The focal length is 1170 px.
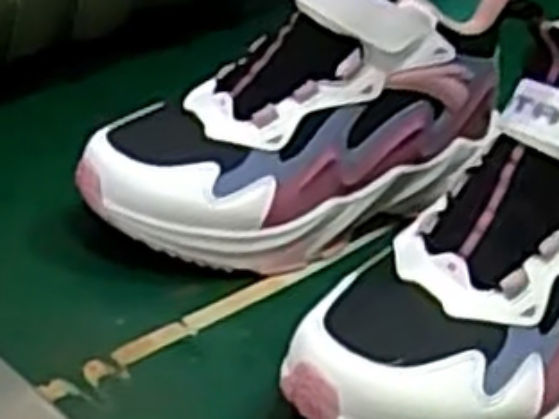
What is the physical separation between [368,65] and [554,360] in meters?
0.183

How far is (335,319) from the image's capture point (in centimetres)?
47.7

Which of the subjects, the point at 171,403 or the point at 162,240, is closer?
the point at 171,403

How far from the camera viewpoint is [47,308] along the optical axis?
54.6 centimetres

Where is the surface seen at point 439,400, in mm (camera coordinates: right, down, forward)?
(61, 72, 457)

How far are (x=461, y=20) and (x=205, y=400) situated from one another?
0.251 m

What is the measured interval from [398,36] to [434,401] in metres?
0.208

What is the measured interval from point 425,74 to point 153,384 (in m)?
0.217

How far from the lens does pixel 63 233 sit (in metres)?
0.595

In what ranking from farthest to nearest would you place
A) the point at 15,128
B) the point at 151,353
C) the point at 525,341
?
1. the point at 15,128
2. the point at 151,353
3. the point at 525,341

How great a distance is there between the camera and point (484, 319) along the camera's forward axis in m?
0.478

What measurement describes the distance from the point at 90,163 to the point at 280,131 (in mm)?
96

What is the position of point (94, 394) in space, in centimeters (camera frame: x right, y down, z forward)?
(-7.9, 7.9, 50.1)

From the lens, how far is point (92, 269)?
0.577 meters

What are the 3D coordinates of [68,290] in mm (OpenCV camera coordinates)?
(-101, 39, 560)

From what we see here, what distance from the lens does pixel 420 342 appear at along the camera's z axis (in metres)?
0.466

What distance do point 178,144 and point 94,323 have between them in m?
0.103

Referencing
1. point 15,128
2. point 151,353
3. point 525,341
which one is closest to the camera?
point 525,341

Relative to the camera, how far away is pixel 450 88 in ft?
2.033

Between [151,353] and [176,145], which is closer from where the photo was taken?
[151,353]

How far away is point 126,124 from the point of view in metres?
0.600

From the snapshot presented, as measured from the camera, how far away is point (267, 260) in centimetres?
58.8

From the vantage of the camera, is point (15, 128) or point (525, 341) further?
point (15, 128)
